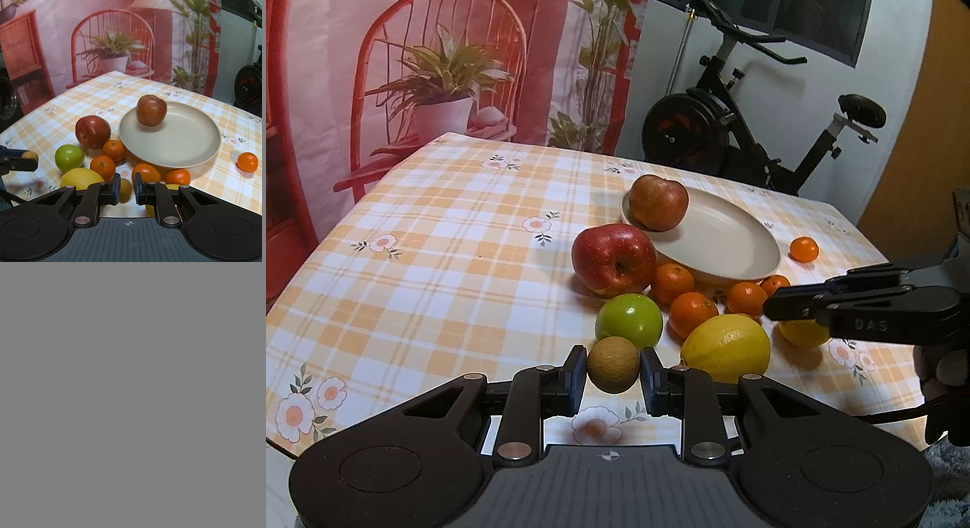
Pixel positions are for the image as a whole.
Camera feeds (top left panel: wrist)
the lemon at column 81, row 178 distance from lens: 16.4 centimetres.
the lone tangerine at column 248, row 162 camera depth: 19.5 centimetres.
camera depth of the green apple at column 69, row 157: 21.3 centimetres.
